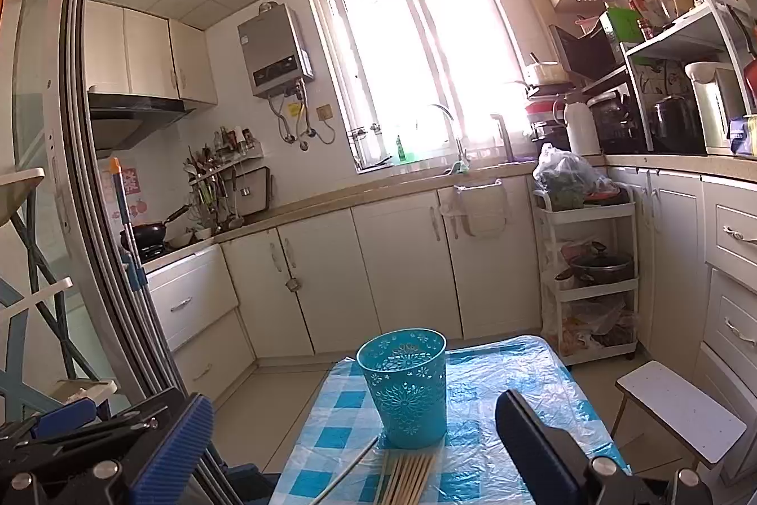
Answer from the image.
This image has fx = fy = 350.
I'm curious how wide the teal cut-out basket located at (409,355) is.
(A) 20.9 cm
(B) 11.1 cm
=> B
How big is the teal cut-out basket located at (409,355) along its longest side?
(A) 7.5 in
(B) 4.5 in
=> A
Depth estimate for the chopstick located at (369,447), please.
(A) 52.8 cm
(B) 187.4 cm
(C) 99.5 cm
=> A
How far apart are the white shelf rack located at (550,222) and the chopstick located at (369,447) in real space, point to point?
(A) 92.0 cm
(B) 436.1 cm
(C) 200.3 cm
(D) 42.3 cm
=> A
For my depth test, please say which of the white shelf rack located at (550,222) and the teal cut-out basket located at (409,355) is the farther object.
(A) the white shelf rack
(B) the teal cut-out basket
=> A
